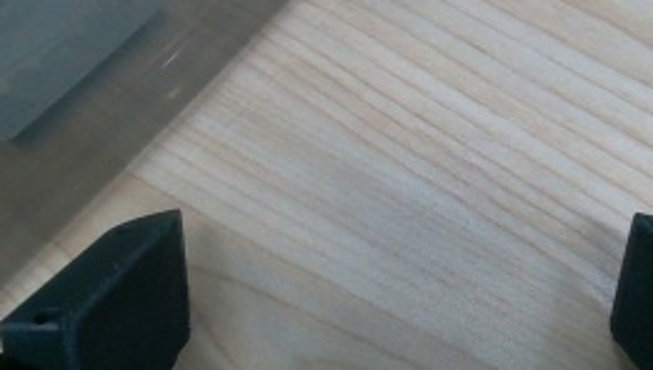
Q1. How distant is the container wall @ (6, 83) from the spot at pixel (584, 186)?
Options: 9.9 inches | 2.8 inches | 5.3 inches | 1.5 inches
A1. 5.3 inches

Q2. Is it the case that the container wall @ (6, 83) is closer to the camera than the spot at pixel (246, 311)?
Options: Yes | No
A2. No

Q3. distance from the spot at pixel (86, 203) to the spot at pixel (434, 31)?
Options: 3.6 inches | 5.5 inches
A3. 3.6 inches

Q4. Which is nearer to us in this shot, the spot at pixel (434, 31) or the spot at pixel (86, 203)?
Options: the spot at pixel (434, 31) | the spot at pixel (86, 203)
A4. the spot at pixel (86, 203)

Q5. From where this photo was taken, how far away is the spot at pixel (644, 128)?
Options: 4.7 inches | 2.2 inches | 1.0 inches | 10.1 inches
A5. 4.7 inches

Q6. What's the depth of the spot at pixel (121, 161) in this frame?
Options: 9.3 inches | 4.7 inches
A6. 4.7 inches

